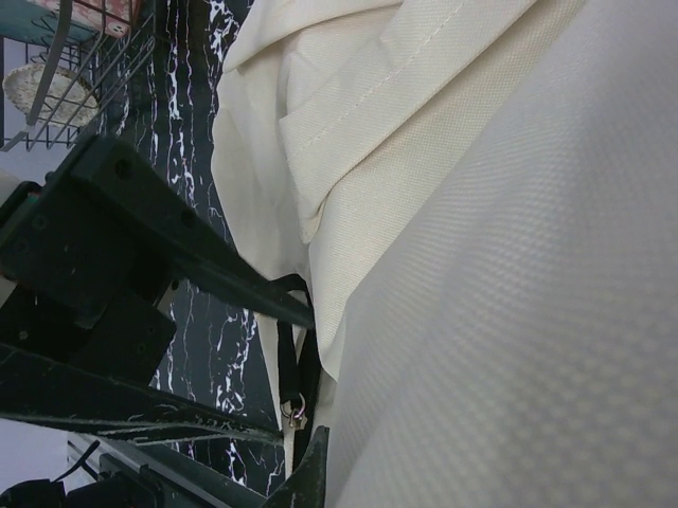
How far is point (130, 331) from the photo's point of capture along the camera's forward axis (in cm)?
16.1

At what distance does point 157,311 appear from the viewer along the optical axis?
171mm

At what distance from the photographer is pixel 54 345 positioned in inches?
5.63

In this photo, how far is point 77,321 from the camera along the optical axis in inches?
5.79

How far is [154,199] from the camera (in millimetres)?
152

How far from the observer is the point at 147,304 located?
166 millimetres
